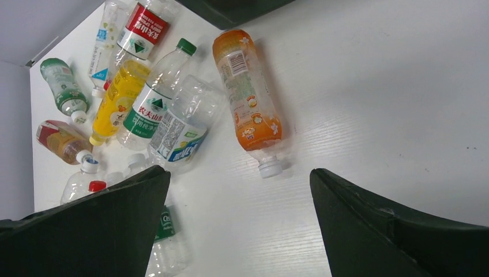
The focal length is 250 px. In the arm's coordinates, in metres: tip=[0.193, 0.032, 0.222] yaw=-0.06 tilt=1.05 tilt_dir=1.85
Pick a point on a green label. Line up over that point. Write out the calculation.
Green label: at (165, 232)
Going straight down, the gripper lands at: (319, 163)
Error right in the picture: about -0.256 m
Error up in the picture: about -0.125 m
Picture right, in the arm's axes = (cos(yaw), sin(yaw)) = (cos(-0.06), sin(-0.06)) = (0.998, -0.060)
Picture up, in the arm's axes = (-sin(yaw), cos(yaw)) = (0.060, 0.998)
Move = error right * picture right + error up * picture up = -0.256 * (0.998, -0.060) + (-0.125) * (0.060, 0.998) = (-0.263, -0.109) m
Goal = tip + move = (0.193, 0.032) + (-0.263, -0.109) = (-0.070, -0.077) m
Length of the move = sqrt((-0.263)^2 + (-0.109)^2) = 0.285 m
Lined up before moving (within 0.02 m)? 0.285 >= 0.02, so no
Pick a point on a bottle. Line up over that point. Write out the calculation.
Bottle: at (141, 121)
Going straight down, the gripper lands at: (319, 163)
Error right in the picture: about -0.299 m
Error up in the picture: about 0.069 m
Picture right, in the arm's axes = (cos(yaw), sin(yaw)) = (cos(-0.06), sin(-0.06)) = (0.998, -0.060)
Picture up, in the arm's axes = (-sin(yaw), cos(yaw)) = (0.060, 0.998)
Move = error right * picture right + error up * picture up = -0.299 * (0.998, -0.060) + 0.069 * (0.060, 0.998) = (-0.294, 0.087) m
Goal = tip + move = (0.193, 0.032) + (-0.294, 0.087) = (-0.101, 0.119) m
Length of the move = sqrt((-0.294)^2 + 0.087^2) = 0.307 m
Lined up before moving (within 0.02 m)? 0.307 >= 0.02, so no
